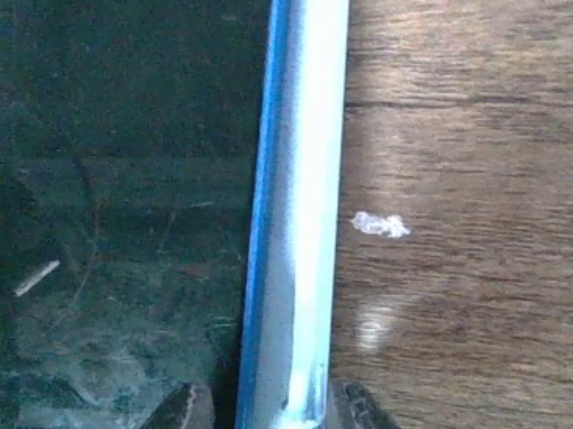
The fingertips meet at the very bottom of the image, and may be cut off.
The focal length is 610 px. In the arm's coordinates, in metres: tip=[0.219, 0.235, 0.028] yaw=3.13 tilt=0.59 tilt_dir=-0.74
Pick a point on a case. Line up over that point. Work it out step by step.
Case: at (309, 139)
Where the gripper would land: (274, 416)
Offset right in the picture ≈ 0.004 m
Offset up in the picture ≈ 0.044 m
Picture right, in the arm's axes = (cos(yaw), sin(yaw)) = (cos(3.13), sin(3.13)) = (-1.000, 0.012)
Picture up, in the arm's axes = (-sin(yaw), cos(yaw)) = (-0.012, -1.000)
Move = offset right * picture right + offset up * picture up = 0.004 * (-1.000, 0.012) + 0.044 * (-0.012, -1.000) = (-0.005, -0.044) m
Goal = tip + move = (0.219, 0.235) + (-0.005, -0.044) = (0.214, 0.191) m
Distance to move = sqrt((-0.005)^2 + (-0.044)^2) = 0.044 m
Lined up already (within 0.02 m)? 0.044 >= 0.02, so no
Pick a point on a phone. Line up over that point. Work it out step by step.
Phone: at (91, 186)
Where the gripper would land: (274, 416)
Offset right in the picture ≈ -0.032 m
Offset up in the picture ≈ 0.037 m
Picture right, in the arm's axes = (cos(yaw), sin(yaw)) = (cos(3.13), sin(3.13)) = (-1.000, 0.012)
Picture up, in the arm's axes = (-sin(yaw), cos(yaw)) = (-0.012, -1.000)
Move = offset right * picture right + offset up * picture up = -0.032 * (-1.000, 0.012) + 0.037 * (-0.012, -1.000) = (0.032, -0.037) m
Goal = tip + move = (0.219, 0.235) + (0.032, -0.037) = (0.251, 0.198) m
Distance to move = sqrt(0.032^2 + (-0.037)^2) = 0.049 m
Lined up already (within 0.02 m)? 0.049 >= 0.02, so no
